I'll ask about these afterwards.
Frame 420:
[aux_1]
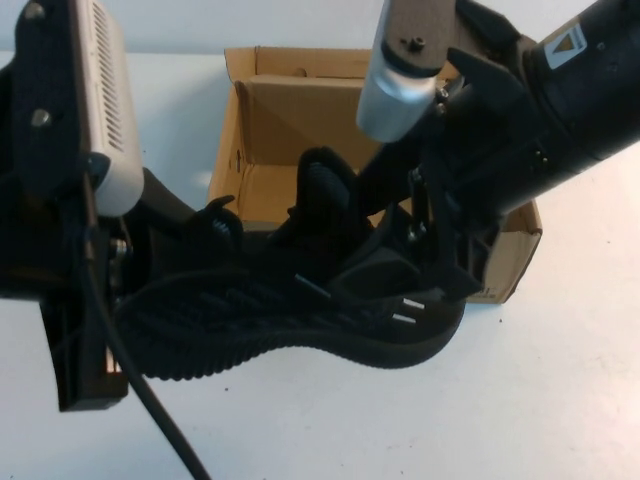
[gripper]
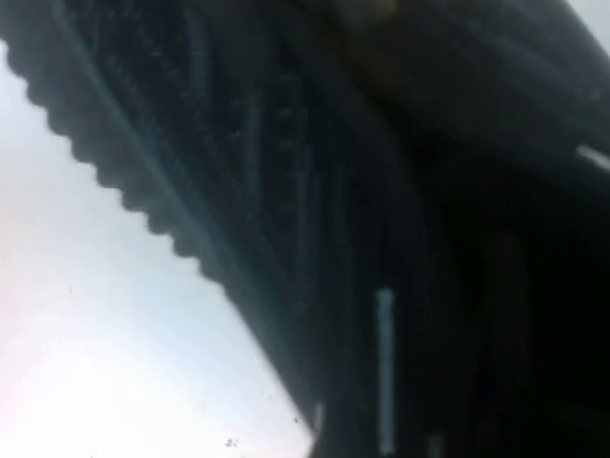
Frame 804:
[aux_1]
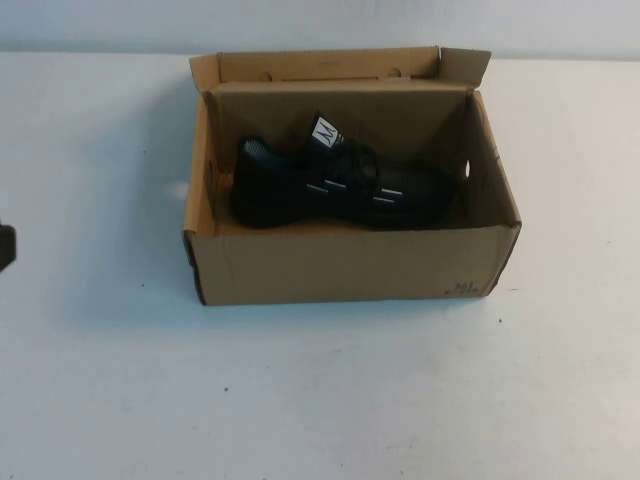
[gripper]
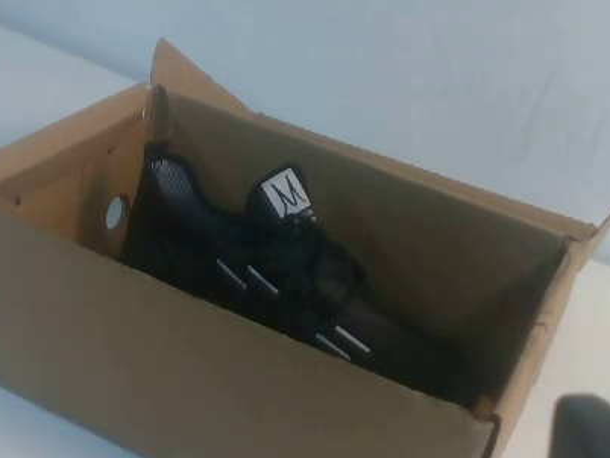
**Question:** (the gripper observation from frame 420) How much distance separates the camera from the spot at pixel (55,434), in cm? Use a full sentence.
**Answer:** Looking through the camera, the spot at pixel (55,434) is about 42.3 cm away.

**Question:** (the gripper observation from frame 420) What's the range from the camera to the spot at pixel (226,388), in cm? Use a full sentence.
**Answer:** From where the picture was taken, the spot at pixel (226,388) is about 43.0 cm away.

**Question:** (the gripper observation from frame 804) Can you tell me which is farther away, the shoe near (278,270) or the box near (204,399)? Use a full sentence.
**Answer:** Between the box near (204,399) and the shoe near (278,270), the one that lies farther from the camera is the shoe.

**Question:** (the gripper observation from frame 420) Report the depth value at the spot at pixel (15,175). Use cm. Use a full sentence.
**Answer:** Relative to the camera, the spot at pixel (15,175) sits at a depth of 47.0 cm.

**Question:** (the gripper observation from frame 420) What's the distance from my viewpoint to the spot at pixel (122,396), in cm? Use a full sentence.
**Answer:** The spot at pixel (122,396) has a depth from the camera of 42.9 cm.

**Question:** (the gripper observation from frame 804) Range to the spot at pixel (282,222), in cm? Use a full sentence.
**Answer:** From where the picture was taken, the spot at pixel (282,222) is about 59.3 cm away.

